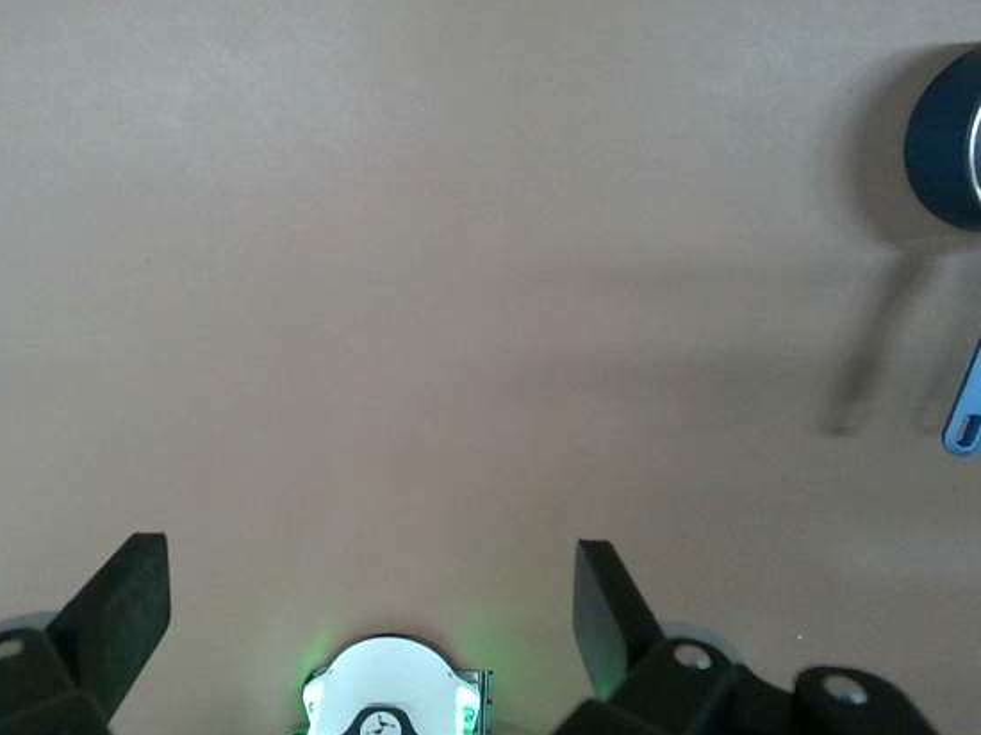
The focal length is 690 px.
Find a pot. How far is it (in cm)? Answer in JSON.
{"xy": [949, 138], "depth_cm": 53.2}
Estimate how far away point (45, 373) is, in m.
0.68
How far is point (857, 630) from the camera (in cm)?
69.9
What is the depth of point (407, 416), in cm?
67.0
